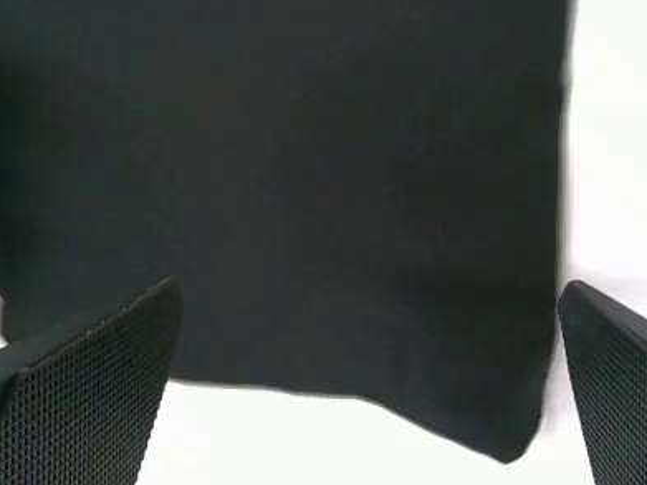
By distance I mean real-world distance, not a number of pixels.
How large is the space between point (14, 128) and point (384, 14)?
0.735 ft

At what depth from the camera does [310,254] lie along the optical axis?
0.33 metres

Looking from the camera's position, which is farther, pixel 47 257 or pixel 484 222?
pixel 47 257

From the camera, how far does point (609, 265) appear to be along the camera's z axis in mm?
278

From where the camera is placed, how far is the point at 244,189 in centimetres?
33.1

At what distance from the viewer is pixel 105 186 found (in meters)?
0.36

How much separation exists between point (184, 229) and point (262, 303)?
0.187 ft

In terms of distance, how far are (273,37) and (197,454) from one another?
26.1cm

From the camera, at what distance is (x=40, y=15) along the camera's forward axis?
349 mm

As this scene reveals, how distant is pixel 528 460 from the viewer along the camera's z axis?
0.33 meters

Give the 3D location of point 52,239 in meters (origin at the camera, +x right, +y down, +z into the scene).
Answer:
(-0.156, -0.002, 0.394)

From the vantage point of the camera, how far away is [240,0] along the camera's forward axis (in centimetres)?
30.1

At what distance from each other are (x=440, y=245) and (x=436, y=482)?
0.462 feet

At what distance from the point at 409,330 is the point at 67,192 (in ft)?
0.68

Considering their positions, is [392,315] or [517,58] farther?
[392,315]

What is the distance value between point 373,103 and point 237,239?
4.09 inches

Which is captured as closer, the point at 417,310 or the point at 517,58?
the point at 517,58

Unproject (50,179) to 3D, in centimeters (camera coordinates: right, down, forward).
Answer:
(-15.1, -3.6, 37.8)

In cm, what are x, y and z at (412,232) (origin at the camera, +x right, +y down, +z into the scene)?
(4.2, -0.5, 30.3)

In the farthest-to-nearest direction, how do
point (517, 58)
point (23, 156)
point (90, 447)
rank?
point (23, 156), point (517, 58), point (90, 447)

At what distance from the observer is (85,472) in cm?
11.2

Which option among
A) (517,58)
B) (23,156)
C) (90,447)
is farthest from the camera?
(23,156)

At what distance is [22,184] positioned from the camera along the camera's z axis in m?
0.39
